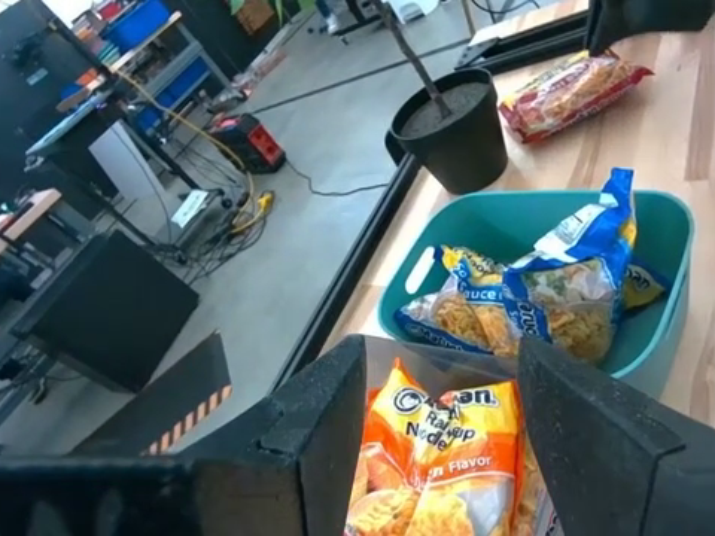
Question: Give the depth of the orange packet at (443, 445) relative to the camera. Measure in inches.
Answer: 11

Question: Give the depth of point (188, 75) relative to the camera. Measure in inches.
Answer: 185

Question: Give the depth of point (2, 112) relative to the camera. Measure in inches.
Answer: 111

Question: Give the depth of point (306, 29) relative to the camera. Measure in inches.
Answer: 215

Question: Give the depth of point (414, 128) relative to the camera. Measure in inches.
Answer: 21

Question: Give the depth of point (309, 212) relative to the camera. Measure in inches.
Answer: 107

